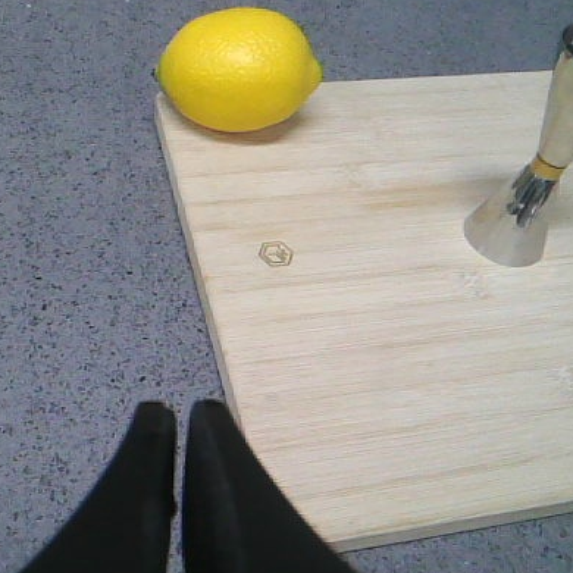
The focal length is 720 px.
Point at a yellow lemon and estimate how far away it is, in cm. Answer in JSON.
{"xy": [238, 68], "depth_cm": 37.5}
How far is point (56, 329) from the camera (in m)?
0.34
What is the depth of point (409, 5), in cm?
57.2
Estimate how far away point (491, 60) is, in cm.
52.8
